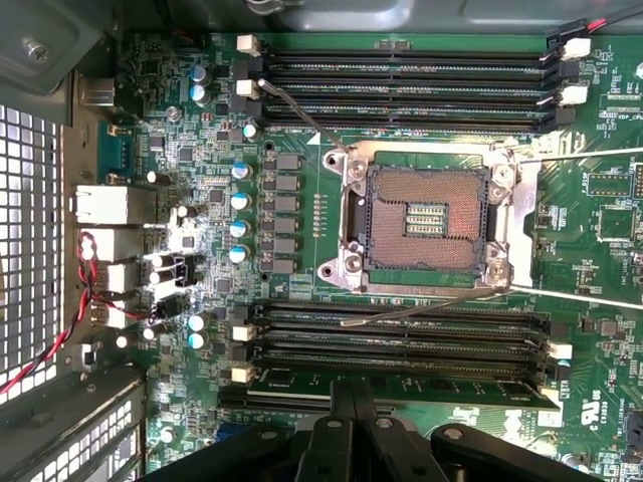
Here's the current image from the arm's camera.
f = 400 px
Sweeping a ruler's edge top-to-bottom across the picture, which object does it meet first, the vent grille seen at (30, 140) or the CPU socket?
The vent grille.
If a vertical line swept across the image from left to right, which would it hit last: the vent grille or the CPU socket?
The CPU socket.
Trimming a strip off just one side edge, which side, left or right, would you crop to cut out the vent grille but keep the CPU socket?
Left.
